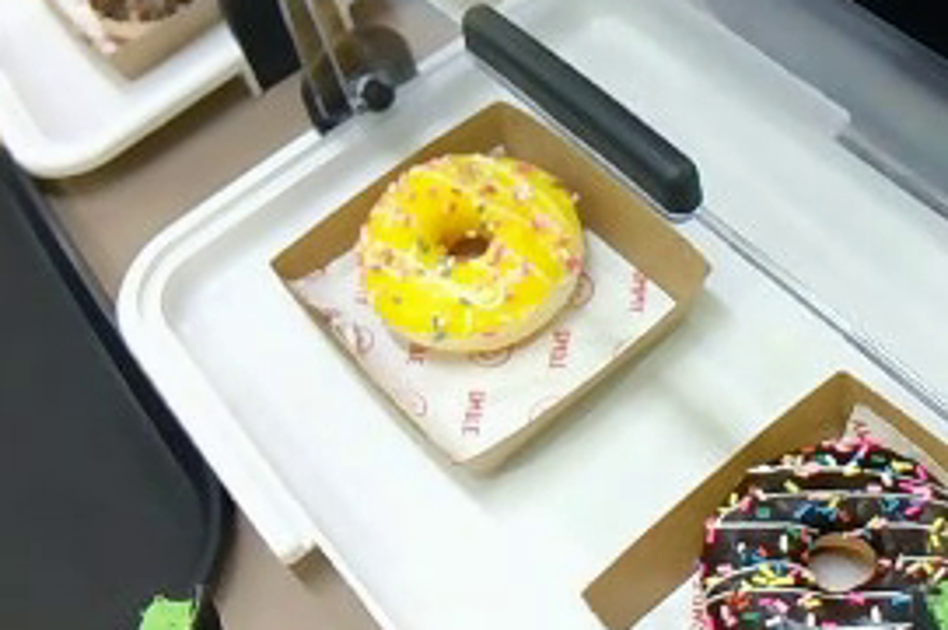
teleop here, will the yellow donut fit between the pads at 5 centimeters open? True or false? False
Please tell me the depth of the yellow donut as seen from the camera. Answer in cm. Roughly 52.6 centimeters.
